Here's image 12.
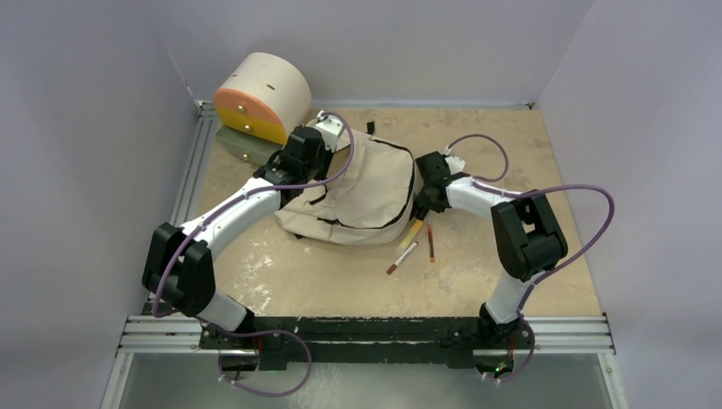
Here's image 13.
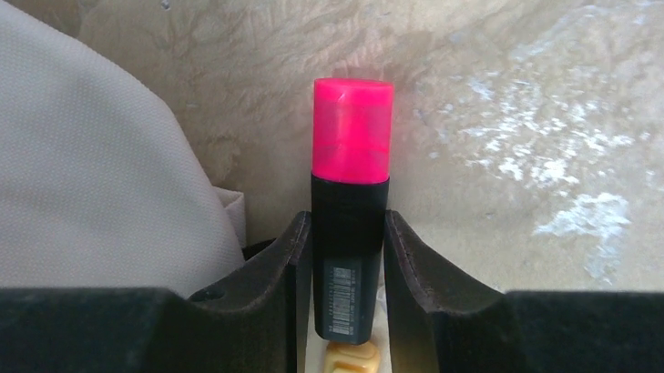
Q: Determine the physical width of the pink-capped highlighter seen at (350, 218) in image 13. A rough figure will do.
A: My estimate is 1 in.
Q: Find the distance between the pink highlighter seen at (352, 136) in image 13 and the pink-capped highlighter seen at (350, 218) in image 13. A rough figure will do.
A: About 1 in, straight-line.
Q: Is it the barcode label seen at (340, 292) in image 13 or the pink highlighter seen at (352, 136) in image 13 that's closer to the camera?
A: the pink highlighter
